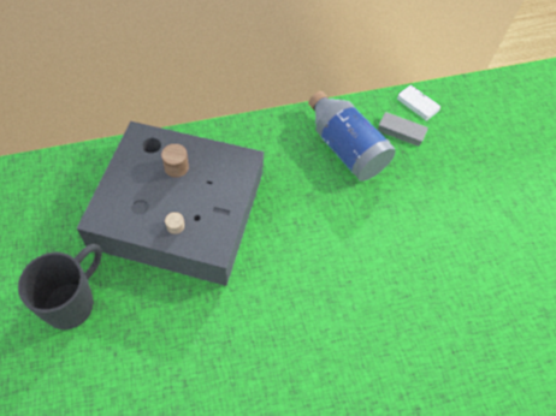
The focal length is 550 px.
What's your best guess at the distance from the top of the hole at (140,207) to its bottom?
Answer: approx. 0.4cm
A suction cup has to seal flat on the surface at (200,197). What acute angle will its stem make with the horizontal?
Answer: approx. 90 degrees
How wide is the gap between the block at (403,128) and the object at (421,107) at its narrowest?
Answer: approx. 2.7cm
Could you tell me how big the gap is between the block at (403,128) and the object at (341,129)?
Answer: approx. 3.3cm
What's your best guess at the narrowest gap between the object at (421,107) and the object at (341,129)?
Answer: approx. 10.4cm
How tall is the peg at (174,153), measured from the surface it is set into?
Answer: approx. 3.2cm
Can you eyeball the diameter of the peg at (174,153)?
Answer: approx. 3.4cm
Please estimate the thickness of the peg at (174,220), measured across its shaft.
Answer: approx. 2.3cm
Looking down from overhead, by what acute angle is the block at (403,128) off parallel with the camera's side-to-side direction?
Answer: approx. 25 degrees
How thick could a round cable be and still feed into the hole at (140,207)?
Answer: approx. 2.3cm
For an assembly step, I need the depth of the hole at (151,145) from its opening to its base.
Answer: approx. 2.7cm
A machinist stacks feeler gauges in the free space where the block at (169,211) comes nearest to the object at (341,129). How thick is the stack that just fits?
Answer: approx. 10.4cm
